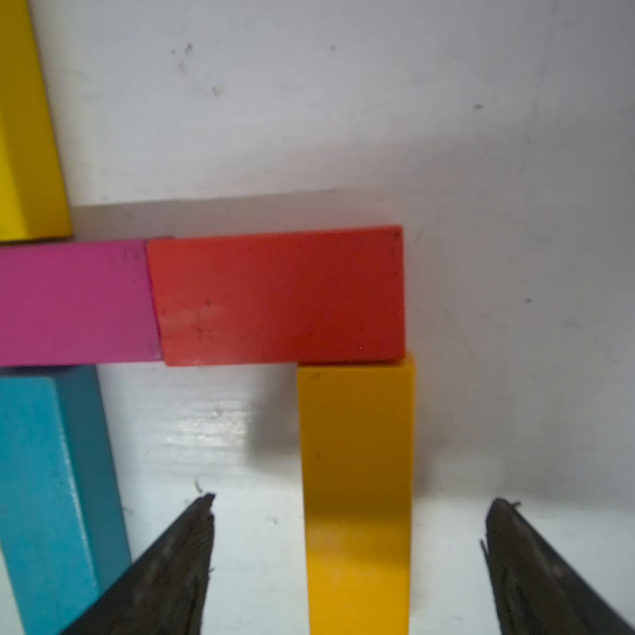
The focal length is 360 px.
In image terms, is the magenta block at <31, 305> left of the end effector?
yes

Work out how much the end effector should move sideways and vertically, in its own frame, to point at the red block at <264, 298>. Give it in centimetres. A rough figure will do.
left: 2 cm, then up: 5 cm

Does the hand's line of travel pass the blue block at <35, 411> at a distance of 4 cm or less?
no

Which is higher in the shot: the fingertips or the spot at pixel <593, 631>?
the fingertips

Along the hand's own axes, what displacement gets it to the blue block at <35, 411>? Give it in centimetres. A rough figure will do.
left: 9 cm, then up: 2 cm, then forward: 1 cm

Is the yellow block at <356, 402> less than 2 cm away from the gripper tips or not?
no

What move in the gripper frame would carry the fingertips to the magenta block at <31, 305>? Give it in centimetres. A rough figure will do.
left: 8 cm, then up: 5 cm, then forward: 2 cm

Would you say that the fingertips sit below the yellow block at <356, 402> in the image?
yes

